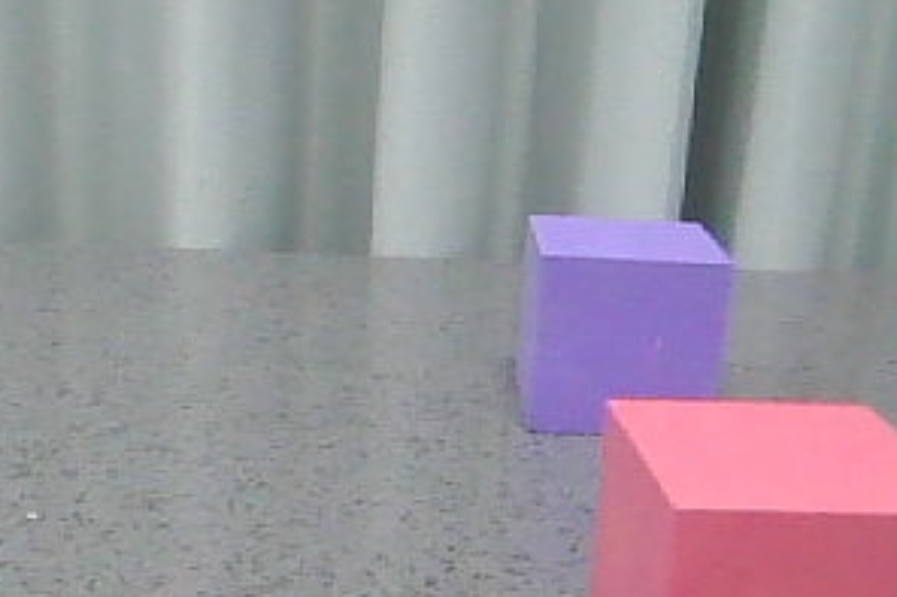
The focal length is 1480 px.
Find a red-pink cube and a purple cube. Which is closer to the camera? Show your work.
Red-pink cube: at (786, 556), depth: about 28.2 cm
Purple cube: at (625, 298), depth: about 47.3 cm
Comparison: 28.2 < 47.3
Answer: red-pink cube
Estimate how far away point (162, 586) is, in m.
0.370
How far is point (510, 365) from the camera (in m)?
0.557
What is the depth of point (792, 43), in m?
0.693
